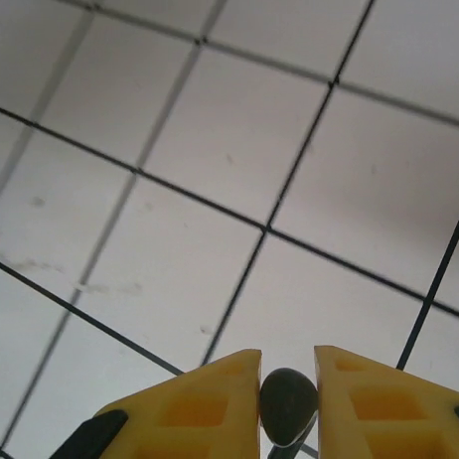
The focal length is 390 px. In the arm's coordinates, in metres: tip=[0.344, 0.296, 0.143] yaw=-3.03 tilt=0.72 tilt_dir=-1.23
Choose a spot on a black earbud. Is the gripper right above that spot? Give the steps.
Black earbud: pixel (288, 403)
Going straight down, the gripper lands at: (287, 369)
Gap right in the picture ≈ 0.001 m
Gap up in the picture ≈ -0.007 m
Picture right, in the arm's axes = (cos(yaw), sin(yaw)) = (cos(-3.03), sin(-3.03)) = (-0.994, -0.111)
Picture up, in the arm's axes = (-sin(yaw), cos(yaw)) = (0.111, -0.994)
Move = gap right * picture right + gap up * picture up = 0.001 * (-0.994, -0.111) + (-0.007) * (0.111, -0.994) = (-0.002, 0.007) m
New position = tip + move = (0.344, 0.296) + (-0.002, 0.007) = (0.342, 0.303) m
Distance to move = sqrt((-0.002)^2 + 0.007^2) = 0.007 m
Lined up (within 0.02 m)? 0.007 < 0.02, so yes
